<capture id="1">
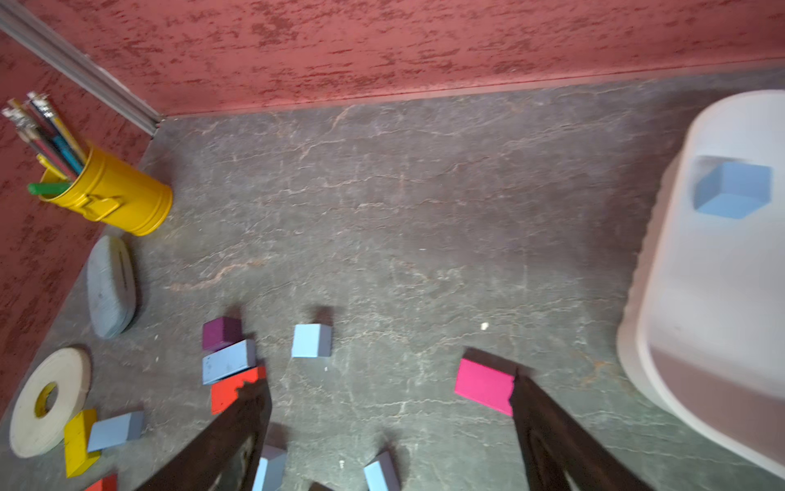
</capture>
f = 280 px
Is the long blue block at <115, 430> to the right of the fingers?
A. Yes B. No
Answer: B.
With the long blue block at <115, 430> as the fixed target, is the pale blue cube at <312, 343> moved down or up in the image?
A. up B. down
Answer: B.
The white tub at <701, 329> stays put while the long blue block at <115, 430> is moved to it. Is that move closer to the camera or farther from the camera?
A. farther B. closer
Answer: B.
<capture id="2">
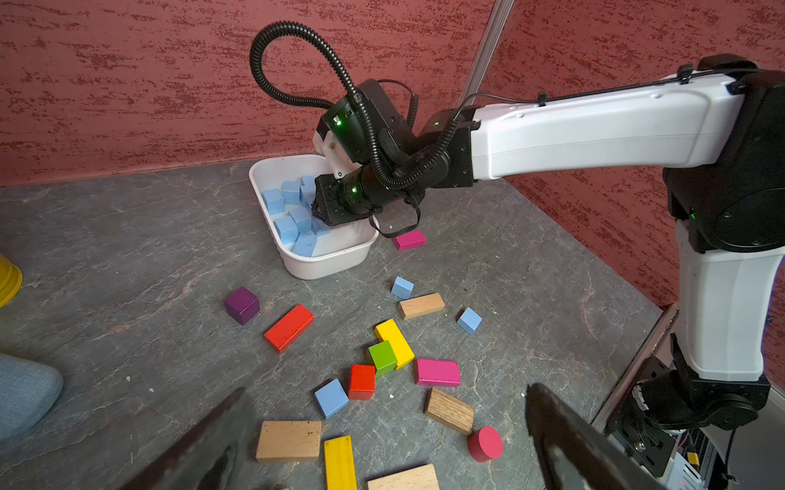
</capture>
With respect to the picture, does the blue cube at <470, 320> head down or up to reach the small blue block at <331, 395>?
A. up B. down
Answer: B.
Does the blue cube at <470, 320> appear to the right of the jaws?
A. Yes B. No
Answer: A.
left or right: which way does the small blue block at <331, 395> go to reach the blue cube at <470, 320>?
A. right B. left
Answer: A.
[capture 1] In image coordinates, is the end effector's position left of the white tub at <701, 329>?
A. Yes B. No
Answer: A.
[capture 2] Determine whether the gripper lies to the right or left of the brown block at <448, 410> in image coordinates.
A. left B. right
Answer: A.
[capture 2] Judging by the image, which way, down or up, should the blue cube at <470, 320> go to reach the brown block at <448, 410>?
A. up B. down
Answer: B.
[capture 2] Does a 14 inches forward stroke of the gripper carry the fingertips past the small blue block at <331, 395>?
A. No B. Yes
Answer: B.
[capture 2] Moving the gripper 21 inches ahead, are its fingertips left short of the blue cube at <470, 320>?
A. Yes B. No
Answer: B.
